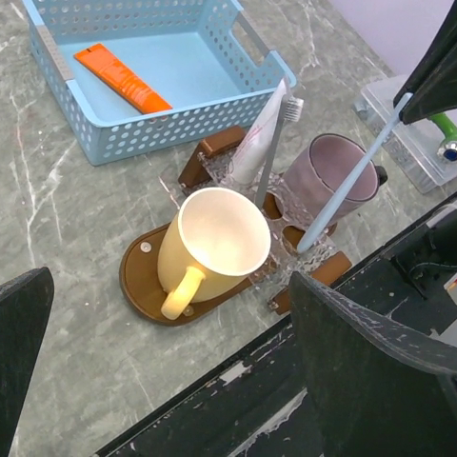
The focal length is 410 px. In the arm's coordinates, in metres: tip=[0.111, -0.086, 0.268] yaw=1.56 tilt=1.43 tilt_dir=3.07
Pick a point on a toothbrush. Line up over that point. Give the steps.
Toothbrush: pixel (289, 111)
Going straight down, the gripper lands at: (76, 391)
Gap right in the picture ≈ 0.115 m
Gap up in the picture ≈ 0.186 m
Picture right, in the arm's axes = (cos(yaw), sin(yaw)) = (cos(1.56), sin(1.56)) = (0.011, 1.000)
Picture up, in the arm's axes = (-sin(yaw), cos(yaw)) = (-1.000, 0.011)
Move = gap right * picture right + gap up * picture up = 0.115 * (0.011, 1.000) + 0.186 * (-1.000, 0.011) = (-0.185, 0.117) m
Target = tip + move = (0.111, -0.086) + (-0.185, 0.117) = (-0.074, 0.031) m
Length of the move = sqrt((-0.185)^2 + 0.117^2) = 0.219 m
Lined up already (within 0.02 m)? 0.219 >= 0.02, so no
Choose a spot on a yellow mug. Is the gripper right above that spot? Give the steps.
Yellow mug: pixel (216, 243)
Going straight down, the gripper lands at: (76, 391)
Gap right in the picture ≈ 0.102 m
Gap up in the picture ≈ 0.125 m
Picture right, in the arm's axes = (cos(yaw), sin(yaw)) = (cos(1.56), sin(1.56)) = (0.011, 1.000)
Picture up, in the arm's axes = (-sin(yaw), cos(yaw)) = (-1.000, 0.011)
Move = gap right * picture right + gap up * picture up = 0.102 * (0.011, 1.000) + 0.125 * (-1.000, 0.011) = (-0.124, 0.103) m
Target = tip + move = (0.111, -0.086) + (-0.124, 0.103) = (-0.013, 0.017) m
Length of the move = sqrt((-0.124)^2 + 0.103^2) = 0.161 m
Lined up (within 0.02 m)? 0.161 >= 0.02, so no
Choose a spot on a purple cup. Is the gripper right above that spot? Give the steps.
Purple cup: pixel (334, 161)
Going straight down, the gripper lands at: (76, 391)
Gap right in the picture ≈ 0.255 m
Gap up in the picture ≈ 0.261 m
Picture right, in the arm's axes = (cos(yaw), sin(yaw)) = (cos(1.56), sin(1.56)) = (0.011, 1.000)
Picture up, in the arm's axes = (-sin(yaw), cos(yaw)) = (-1.000, 0.011)
Move = gap right * picture right + gap up * picture up = 0.255 * (0.011, 1.000) + 0.261 * (-1.000, 0.011) = (-0.258, 0.258) m
Target = tip + move = (0.111, -0.086) + (-0.258, 0.258) = (-0.147, 0.172) m
Length of the move = sqrt((-0.258)^2 + 0.258^2) = 0.365 m
Lined up (within 0.02 m)? 0.365 >= 0.02, so no
